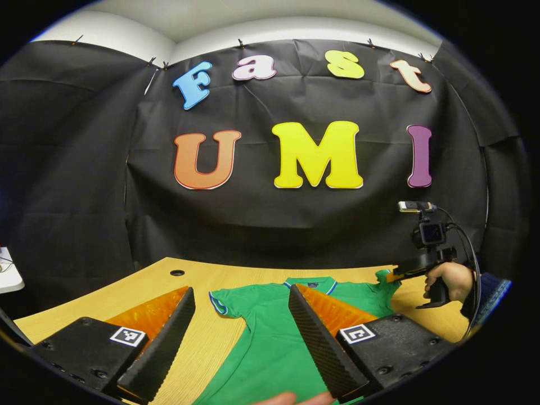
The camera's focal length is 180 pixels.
distance from camera to the surface at x=340, y=214	643 mm.
the surface at x=90, y=163 depth value	495 mm.
the surface at x=263, y=295 depth estimate	443 mm.
